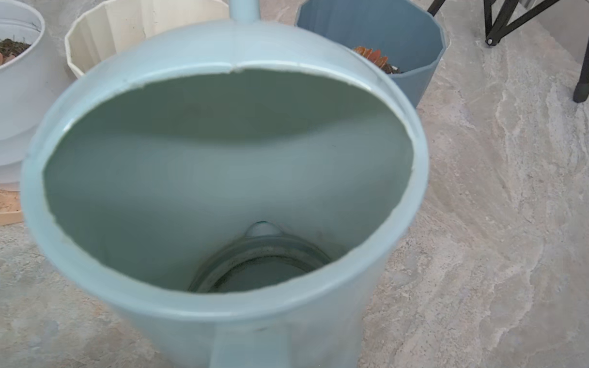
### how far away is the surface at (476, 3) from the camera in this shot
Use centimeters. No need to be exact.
Somewhere near 58 centimeters.

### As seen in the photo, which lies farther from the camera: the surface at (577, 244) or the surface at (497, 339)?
The surface at (577, 244), I'd say.

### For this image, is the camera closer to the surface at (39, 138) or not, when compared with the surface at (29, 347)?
Yep.

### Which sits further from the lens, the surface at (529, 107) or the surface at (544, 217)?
The surface at (529, 107), I'd say.

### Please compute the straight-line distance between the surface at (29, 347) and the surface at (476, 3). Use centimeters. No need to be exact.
Roughly 74 centimeters.

